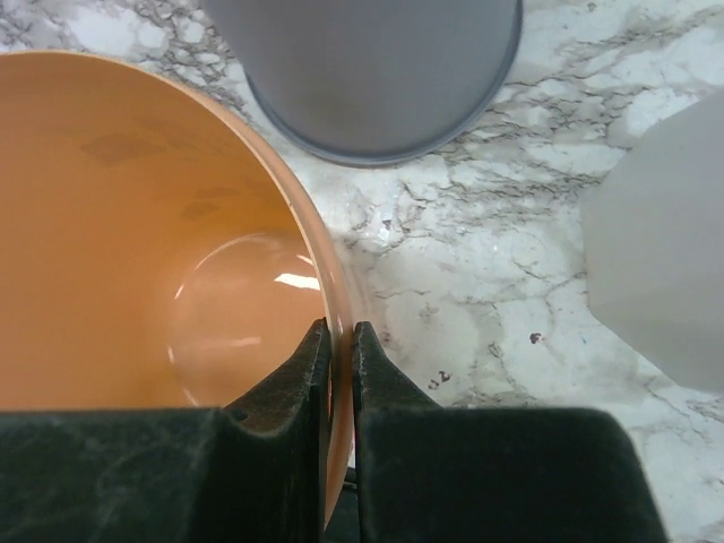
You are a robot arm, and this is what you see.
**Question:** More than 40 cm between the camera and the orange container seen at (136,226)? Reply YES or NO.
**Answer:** NO

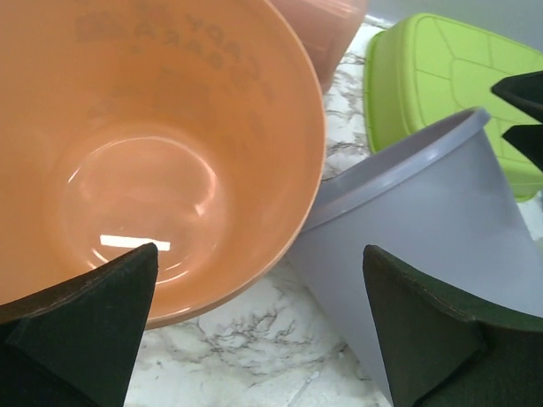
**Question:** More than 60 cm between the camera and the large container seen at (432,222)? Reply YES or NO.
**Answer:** NO

